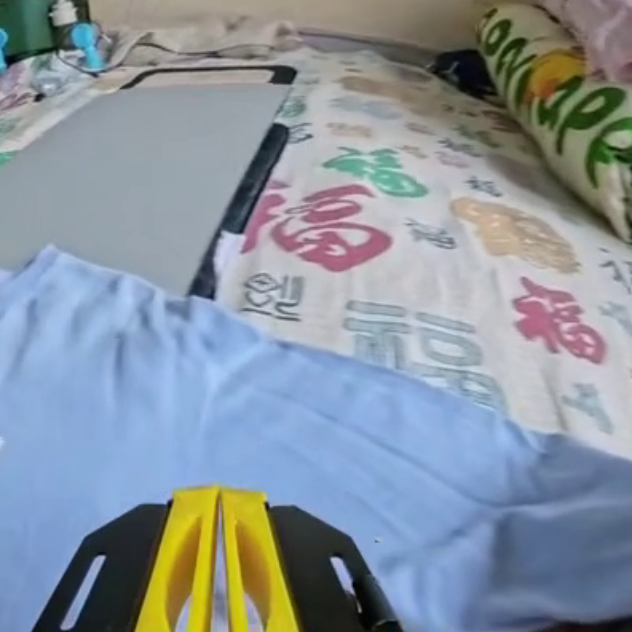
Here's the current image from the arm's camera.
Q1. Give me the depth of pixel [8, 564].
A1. About 19.7 cm

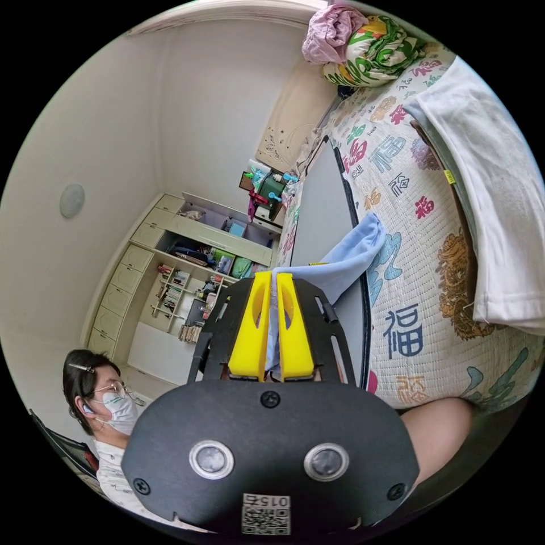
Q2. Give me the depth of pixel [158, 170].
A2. About 223.9 cm

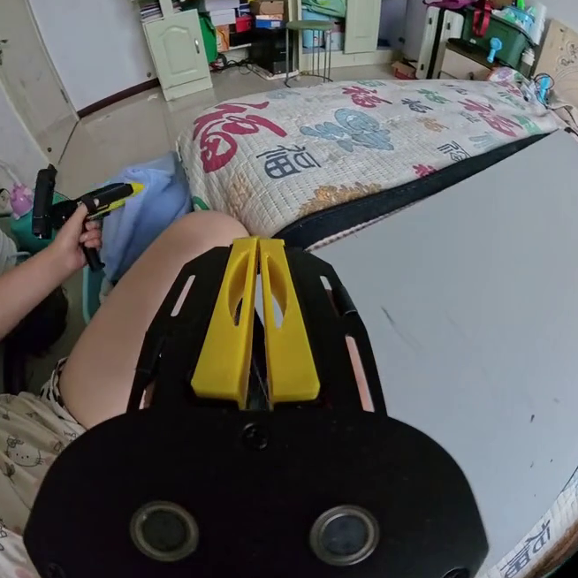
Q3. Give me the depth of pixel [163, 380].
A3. About 6.2 cm

